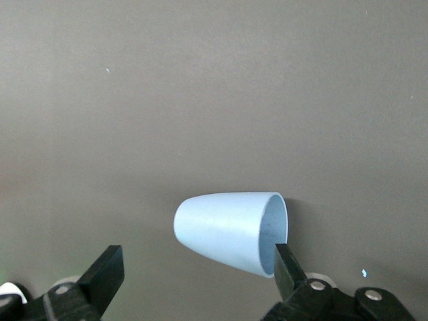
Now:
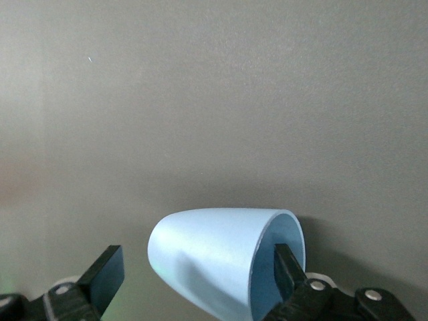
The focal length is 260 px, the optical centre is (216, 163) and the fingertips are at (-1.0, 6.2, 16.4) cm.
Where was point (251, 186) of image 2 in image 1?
[251, 176]
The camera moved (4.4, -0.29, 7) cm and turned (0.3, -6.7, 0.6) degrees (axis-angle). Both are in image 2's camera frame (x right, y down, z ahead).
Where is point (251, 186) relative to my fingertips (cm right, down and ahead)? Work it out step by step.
Same point in image 1: (251, 176)
Lens distortion: small
With the camera's turn undone = (251, 176) rotated by (-0.3, 6.7, -0.6) degrees = (283, 177)
Disparity in x = 283 − 251 = 32 px
Pixels from centre = 283 − 216 = 67 px
Depth = (focal length × move right − pixels from centre × move ahead) / disparity = (260 × 4.4 − 67 × 7) / 32 = (1144 − 469) / 32 = 675 / 32 = 21.1 cm
Right of the camera = (x − centre x) × depth / focal length = (251 − 216) × 21.1 / 260 = 2.8 cm
Down from the camera = (y − centre y) × depth / focal length = (186 − 163) × 21.1 / 260 = 1.9 cm
From the fingertips = (right, down, depth) − fingertips = (2.8, 1.9, 21.1) − (-1.0, 6.2, 16.4) = (3.8, -4.3, 4.7) cm
Between the fingers? no
